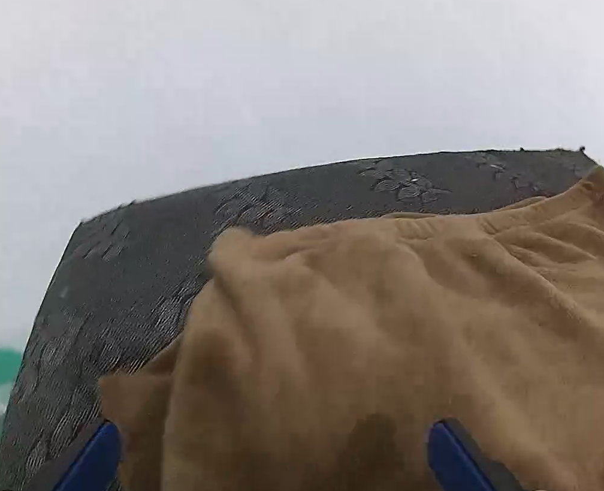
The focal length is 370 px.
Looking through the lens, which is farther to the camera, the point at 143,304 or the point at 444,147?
the point at 444,147

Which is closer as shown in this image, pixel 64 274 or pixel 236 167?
pixel 64 274

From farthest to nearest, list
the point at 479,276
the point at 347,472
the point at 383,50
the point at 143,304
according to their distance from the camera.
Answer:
the point at 383,50
the point at 143,304
the point at 479,276
the point at 347,472

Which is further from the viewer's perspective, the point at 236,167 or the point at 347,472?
the point at 236,167

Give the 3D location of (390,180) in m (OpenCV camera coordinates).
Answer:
(0.093, -0.070, 0.381)

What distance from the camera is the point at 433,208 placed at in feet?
1.116

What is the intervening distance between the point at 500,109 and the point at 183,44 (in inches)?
15.53

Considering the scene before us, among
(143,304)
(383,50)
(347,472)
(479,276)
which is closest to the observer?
(347,472)

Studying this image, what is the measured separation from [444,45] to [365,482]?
1.421 feet

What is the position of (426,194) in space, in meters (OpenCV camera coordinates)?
(0.125, -0.055, 0.359)

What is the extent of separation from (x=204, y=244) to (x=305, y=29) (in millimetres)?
245

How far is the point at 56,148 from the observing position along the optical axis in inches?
13.75

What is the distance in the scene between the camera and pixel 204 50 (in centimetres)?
33.5

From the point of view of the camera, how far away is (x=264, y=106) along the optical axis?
1.264 ft

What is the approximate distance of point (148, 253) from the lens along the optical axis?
31.2 cm

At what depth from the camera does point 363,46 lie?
359mm

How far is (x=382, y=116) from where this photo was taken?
41.3 centimetres

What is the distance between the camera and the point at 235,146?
0.404 m

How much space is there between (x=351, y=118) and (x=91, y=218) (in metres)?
0.318

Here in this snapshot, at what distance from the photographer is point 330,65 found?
370 millimetres

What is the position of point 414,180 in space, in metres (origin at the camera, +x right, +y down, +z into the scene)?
(0.120, -0.072, 0.381)

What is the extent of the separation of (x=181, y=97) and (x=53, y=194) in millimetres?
196

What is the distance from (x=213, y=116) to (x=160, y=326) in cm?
24.2
